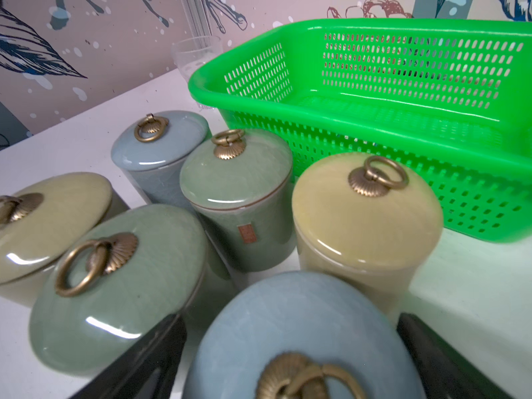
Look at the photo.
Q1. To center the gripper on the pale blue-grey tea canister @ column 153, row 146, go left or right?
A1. left

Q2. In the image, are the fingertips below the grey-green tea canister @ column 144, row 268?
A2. yes

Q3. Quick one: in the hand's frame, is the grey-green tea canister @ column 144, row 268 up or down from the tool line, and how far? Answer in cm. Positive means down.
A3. -1.7

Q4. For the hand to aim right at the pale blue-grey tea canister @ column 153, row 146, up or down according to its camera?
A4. up

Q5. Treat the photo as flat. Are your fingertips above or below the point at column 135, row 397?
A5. above

